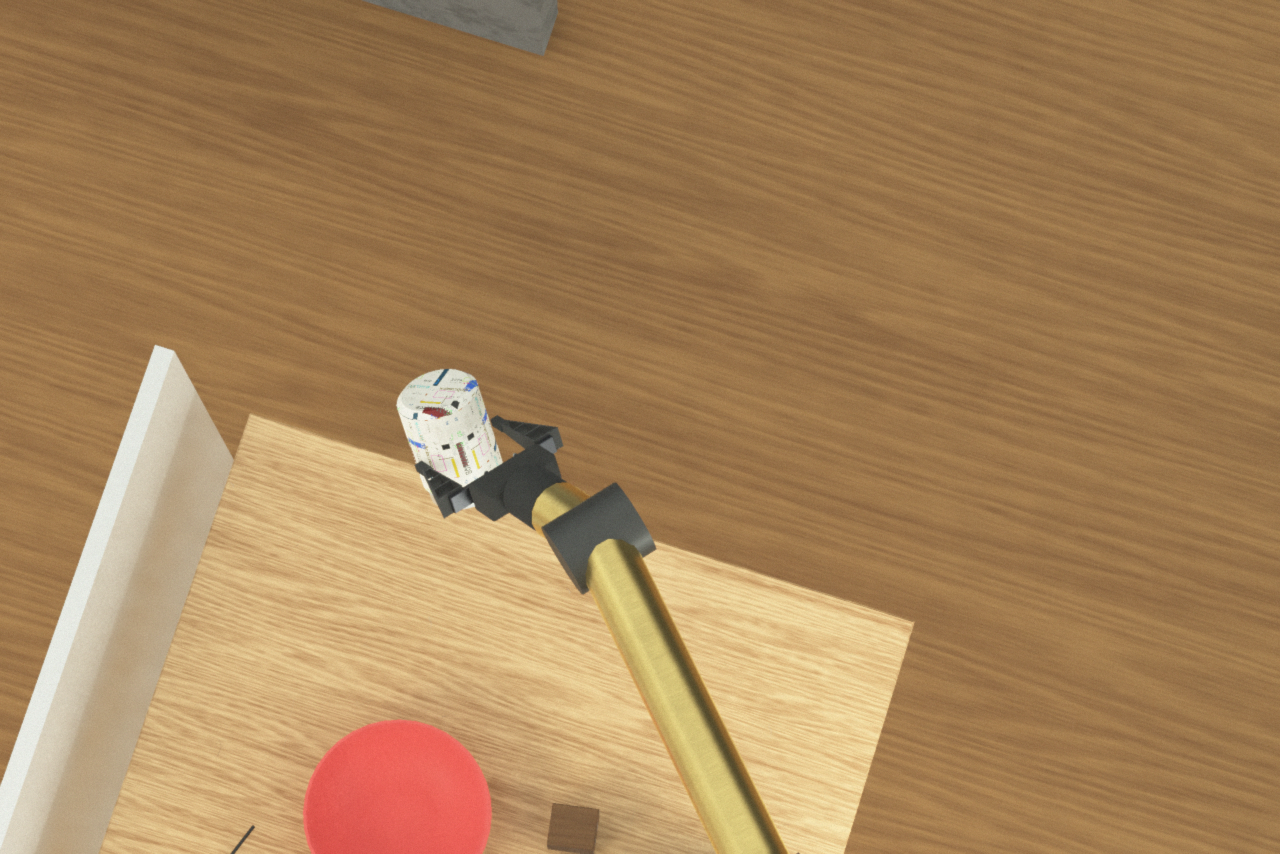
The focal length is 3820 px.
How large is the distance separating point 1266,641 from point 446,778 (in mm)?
1392

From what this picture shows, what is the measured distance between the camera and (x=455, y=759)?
3.824 metres

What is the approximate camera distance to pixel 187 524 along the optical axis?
13.667 ft

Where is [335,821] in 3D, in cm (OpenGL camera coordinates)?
(-30.5, -39.5, -382.8)

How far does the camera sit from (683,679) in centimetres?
336.7

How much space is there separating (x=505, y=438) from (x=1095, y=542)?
761 millimetres

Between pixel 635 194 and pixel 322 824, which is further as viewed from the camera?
pixel 635 194

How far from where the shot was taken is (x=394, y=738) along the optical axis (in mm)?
3829

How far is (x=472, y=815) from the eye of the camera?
382.1cm

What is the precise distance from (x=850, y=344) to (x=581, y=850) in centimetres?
126.0

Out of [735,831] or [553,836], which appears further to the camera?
[553,836]

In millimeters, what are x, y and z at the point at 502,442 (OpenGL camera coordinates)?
(-175, -20, -4867)

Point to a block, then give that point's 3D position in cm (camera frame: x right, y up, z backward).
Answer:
(573, 829), at (-6.6, -39.9, -378.5)

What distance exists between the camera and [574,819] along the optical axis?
12.424ft

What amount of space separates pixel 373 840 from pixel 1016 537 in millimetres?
1284

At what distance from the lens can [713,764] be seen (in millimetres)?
3311

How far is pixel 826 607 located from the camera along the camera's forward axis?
3.887 metres
